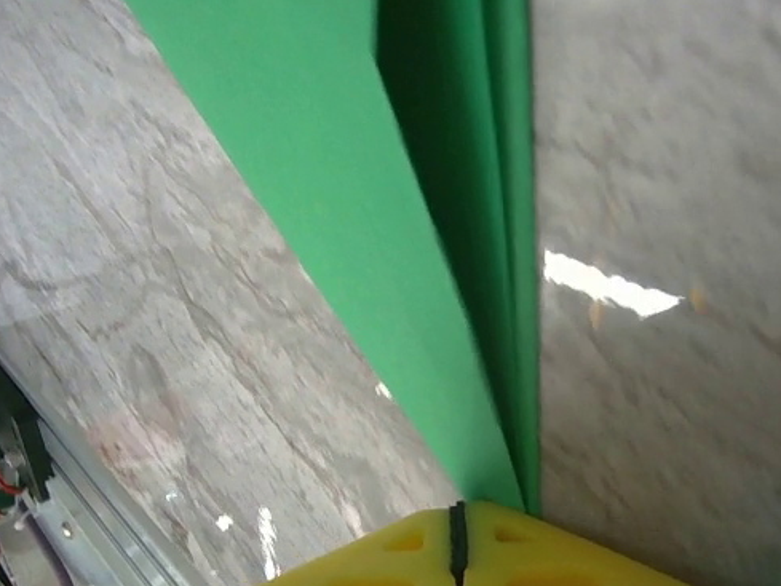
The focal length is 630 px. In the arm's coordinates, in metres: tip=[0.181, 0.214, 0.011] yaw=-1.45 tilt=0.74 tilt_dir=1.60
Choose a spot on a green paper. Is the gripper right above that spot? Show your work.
Green paper: pixel (385, 173)
Spot straight below the gripper: (474, 527)
Gap right in the picture ≈ -0.010 m
Gap up in the picture ≈ 0.054 m
Picture right, in the arm's axes = (cos(yaw), sin(yaw)) = (cos(-1.45), sin(-1.45)) = (0.121, -0.993)
Picture up, in the arm's axes = (-sin(yaw), cos(yaw)) = (0.993, 0.121)
Move = gap right × picture right + gap up × picture up = -0.010 × (0.121, -0.993) + 0.054 × (0.993, 0.121) = (0.052, 0.016) m
Goal = tip + move = (0.181, 0.214) + (0.052, 0.016) = (0.233, 0.230) m
Length of the move = √(0.052² + 0.016²) = 0.054 m
Lined up (within 0.02 m)? 0.054 ≥ 0.02, so no
